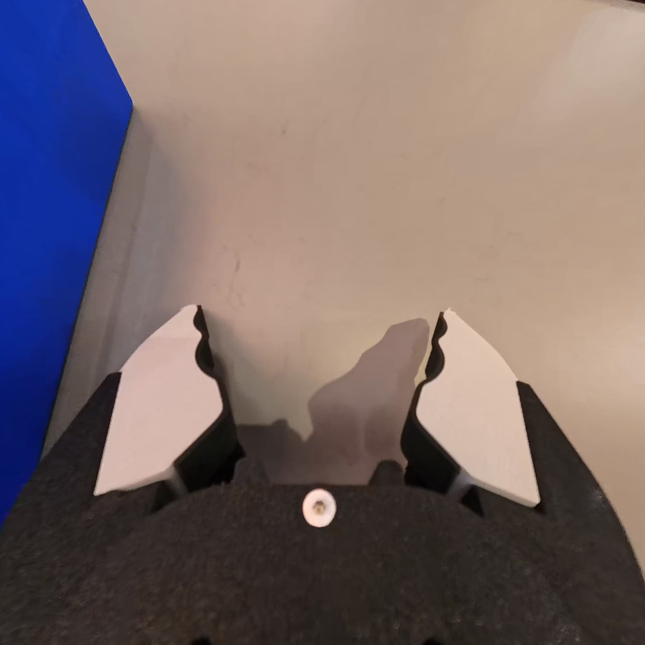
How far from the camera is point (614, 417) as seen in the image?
0.150 metres

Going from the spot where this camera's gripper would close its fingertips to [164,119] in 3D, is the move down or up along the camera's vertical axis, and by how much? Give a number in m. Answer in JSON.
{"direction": "up", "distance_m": 0.107}

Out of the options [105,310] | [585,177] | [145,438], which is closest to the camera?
[145,438]

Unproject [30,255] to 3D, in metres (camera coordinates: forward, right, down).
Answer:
(0.102, -0.110, -0.025)

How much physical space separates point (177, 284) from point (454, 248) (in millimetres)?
156

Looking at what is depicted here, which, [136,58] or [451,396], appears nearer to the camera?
[451,396]

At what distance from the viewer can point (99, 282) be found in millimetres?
137

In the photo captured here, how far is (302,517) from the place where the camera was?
48 millimetres

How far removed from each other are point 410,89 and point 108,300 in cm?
21.9

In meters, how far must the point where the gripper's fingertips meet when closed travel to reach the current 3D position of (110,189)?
0.127

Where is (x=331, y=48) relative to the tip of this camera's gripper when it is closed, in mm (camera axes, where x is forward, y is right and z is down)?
(31, 6, -167)

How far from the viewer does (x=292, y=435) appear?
13.3 centimetres

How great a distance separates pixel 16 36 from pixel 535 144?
25.5cm

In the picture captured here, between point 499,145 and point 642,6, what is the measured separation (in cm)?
18.8

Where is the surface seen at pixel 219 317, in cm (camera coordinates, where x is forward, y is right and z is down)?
(14.0, -5.3, -0.3)

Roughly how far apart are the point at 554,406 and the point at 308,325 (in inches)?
5.57

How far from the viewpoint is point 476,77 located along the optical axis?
18.2 centimetres

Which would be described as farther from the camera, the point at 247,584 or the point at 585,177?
the point at 585,177

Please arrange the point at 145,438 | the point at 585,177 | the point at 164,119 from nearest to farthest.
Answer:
the point at 145,438 → the point at 164,119 → the point at 585,177

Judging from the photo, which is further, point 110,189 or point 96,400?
point 110,189

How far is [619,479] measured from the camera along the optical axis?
14.5cm

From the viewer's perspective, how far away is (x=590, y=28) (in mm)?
199

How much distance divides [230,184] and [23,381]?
0.129 metres

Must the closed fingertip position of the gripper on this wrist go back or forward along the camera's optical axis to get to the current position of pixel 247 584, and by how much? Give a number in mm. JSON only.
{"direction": "back", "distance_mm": 103}

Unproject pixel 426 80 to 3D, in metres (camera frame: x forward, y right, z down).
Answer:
(0.177, 0.068, -0.159)

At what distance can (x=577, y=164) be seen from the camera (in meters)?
0.177

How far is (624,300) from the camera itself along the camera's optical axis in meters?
0.164
